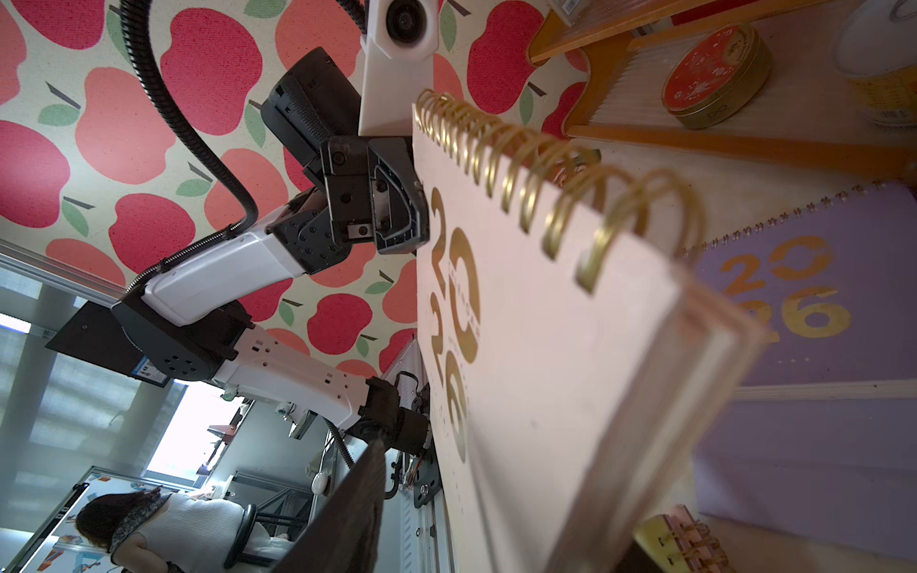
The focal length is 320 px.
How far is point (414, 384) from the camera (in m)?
0.71
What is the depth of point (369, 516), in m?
0.08
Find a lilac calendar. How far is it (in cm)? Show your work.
Pixel: (819, 269)
Edge pixels: (804, 205), (812, 382)
Apparent span = sqrt((812 - 804)^2 + (382 - 205)^2) = 177 px
Actual span ≈ 13.9 cm
Depth = focal length * actual span / apparent span = 320 * 13.9 / 177 = 25.1 cm
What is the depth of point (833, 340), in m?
0.22
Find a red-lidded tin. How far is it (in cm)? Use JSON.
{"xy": [718, 76], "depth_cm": 35.5}
